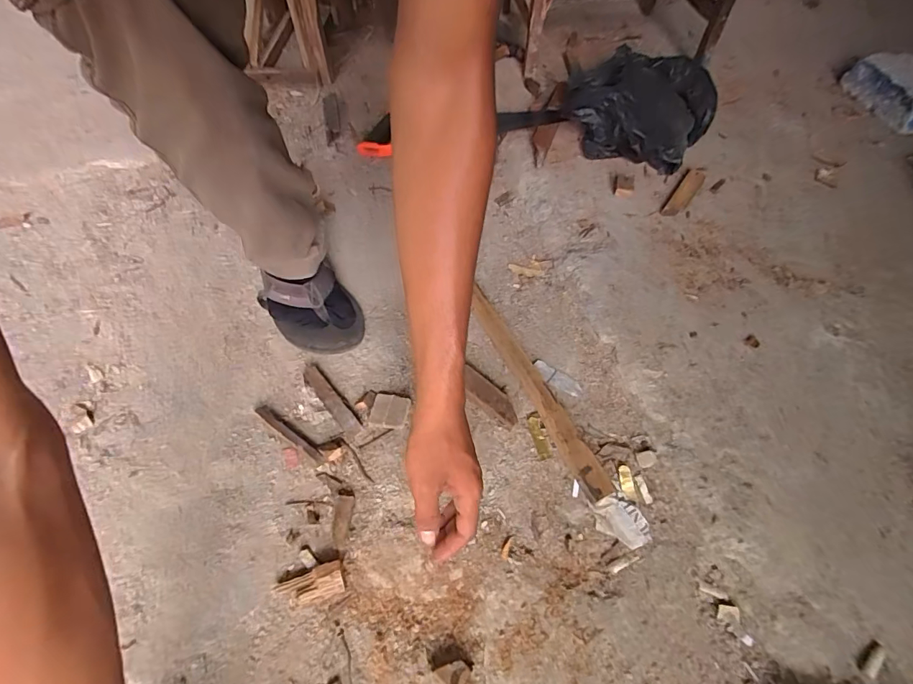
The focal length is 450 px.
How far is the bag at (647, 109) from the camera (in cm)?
83.8
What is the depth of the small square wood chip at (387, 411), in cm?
57.9
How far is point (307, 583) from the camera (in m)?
0.457
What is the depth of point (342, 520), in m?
0.505
